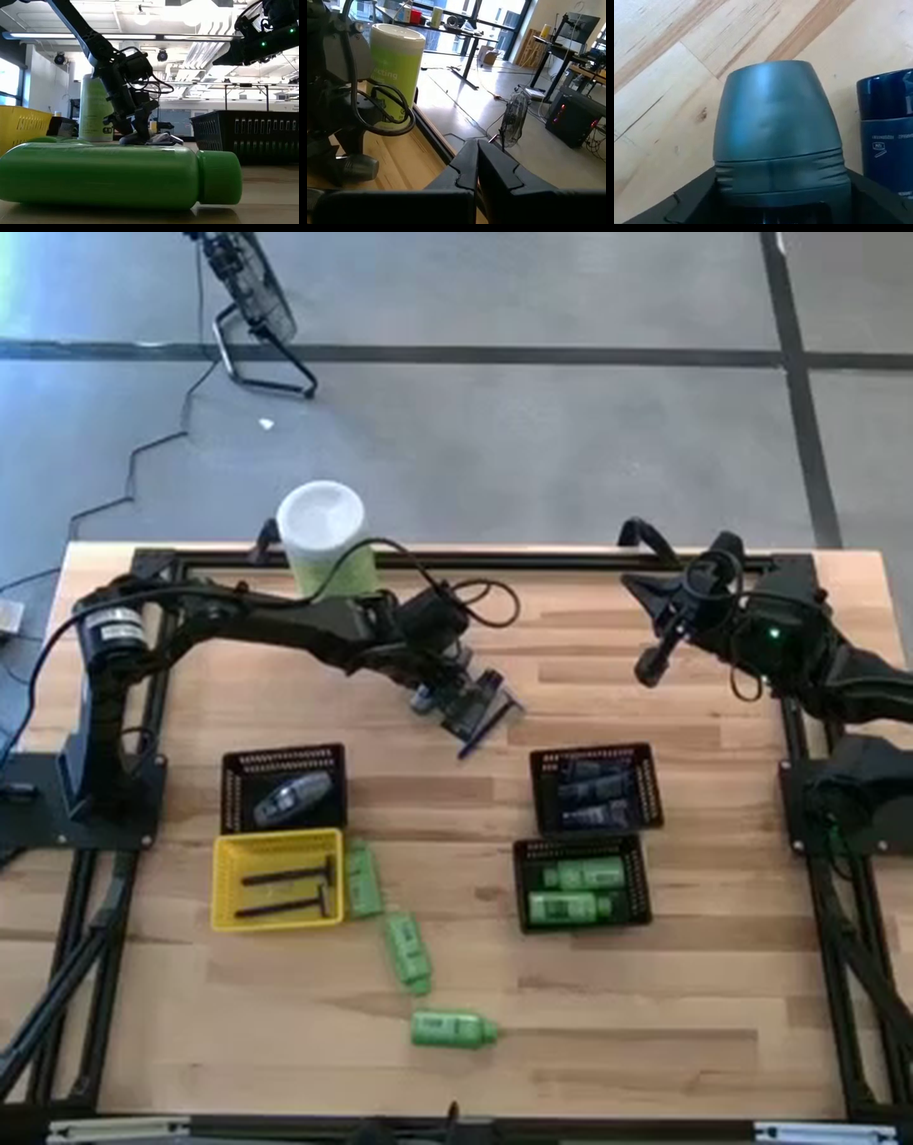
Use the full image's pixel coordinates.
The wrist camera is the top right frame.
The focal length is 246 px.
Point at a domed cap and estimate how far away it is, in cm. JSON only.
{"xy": [776, 113], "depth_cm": 7.7}
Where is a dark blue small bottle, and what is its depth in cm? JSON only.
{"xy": [900, 139], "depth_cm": 9.2}
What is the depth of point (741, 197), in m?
0.078
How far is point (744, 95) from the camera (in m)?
0.081
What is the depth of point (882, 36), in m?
0.125
